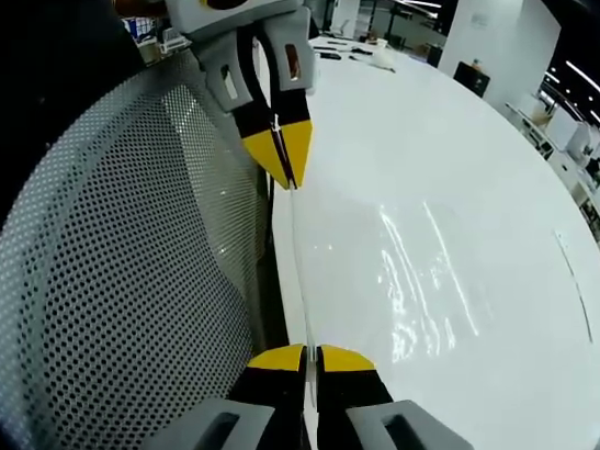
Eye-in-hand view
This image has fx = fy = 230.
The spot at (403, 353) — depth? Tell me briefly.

15.6 centimeters or so.

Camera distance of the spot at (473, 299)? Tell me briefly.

18.7 centimeters from the camera.

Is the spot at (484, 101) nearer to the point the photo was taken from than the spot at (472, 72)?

Yes

